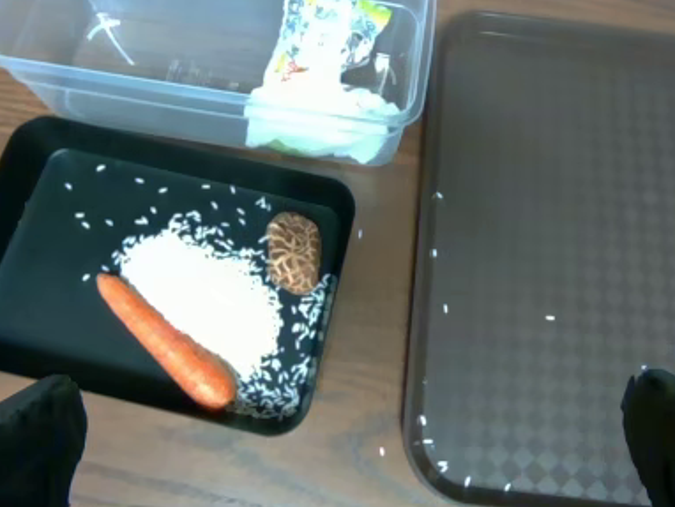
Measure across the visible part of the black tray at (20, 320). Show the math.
Physical span ≈ 19.0 cm
Edge pixels: (108, 394), (169, 144)
Apparent span = √((169 − 108)² + (394 − 144)²) = 257 px
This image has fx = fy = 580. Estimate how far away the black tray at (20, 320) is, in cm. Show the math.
Depth = focal length × physical span ÷ apparent span = 580 × 19.0 ÷ 257 = 42.9 cm
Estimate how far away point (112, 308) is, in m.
0.414
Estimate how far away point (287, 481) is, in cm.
39.3
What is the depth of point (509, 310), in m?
0.440
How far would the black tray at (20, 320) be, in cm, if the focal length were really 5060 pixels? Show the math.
Depth = focal length × physical span ÷ apparent span = 5060 × 19.0 ÷ 257 = 374.1 cm
